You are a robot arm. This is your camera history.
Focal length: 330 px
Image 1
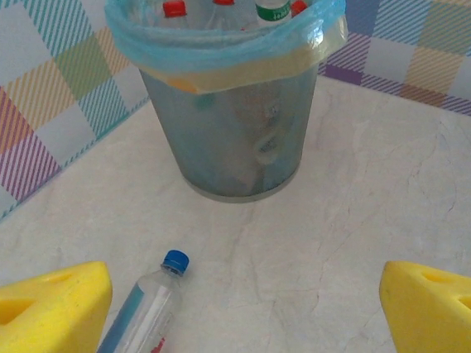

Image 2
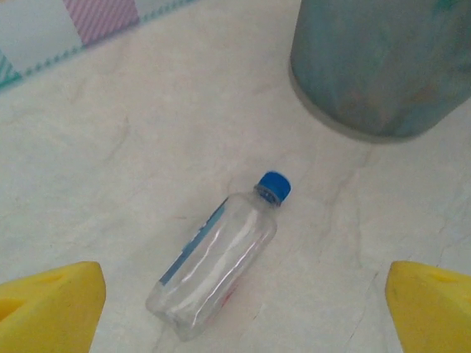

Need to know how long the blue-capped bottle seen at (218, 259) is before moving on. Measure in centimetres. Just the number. 16.1
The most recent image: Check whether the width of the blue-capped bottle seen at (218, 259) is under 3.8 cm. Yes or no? No
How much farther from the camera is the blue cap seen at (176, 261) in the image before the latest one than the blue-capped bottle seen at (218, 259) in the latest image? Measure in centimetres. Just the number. 13.8
